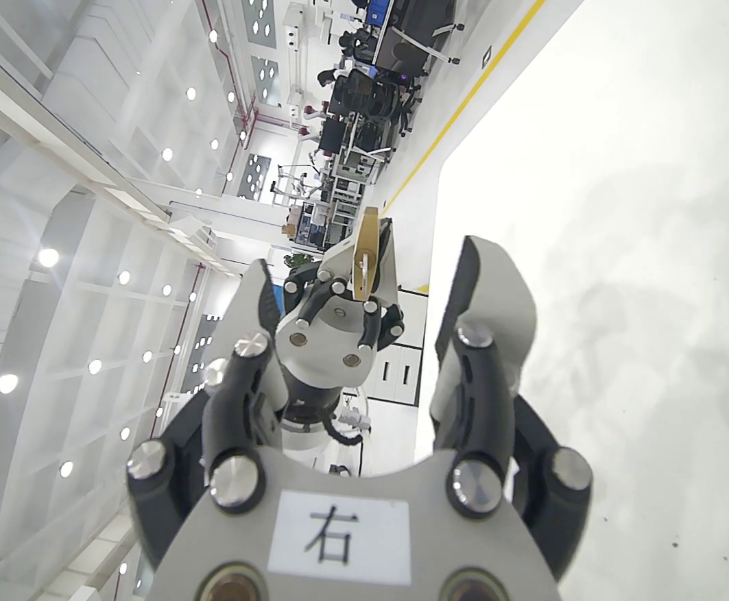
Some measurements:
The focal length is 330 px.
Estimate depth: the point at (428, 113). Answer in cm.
I'd estimate 323.0 cm.
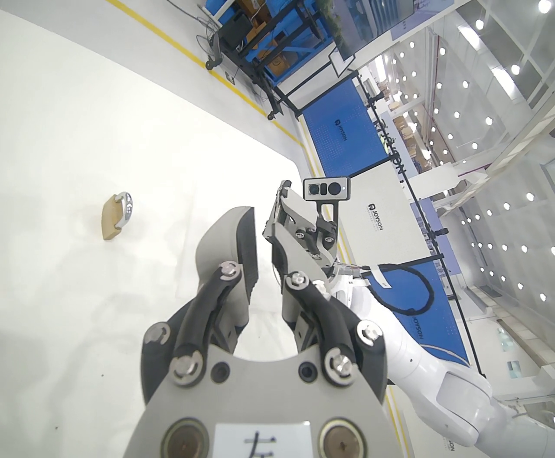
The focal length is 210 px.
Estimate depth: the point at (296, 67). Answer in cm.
I'd estimate 277.3 cm.
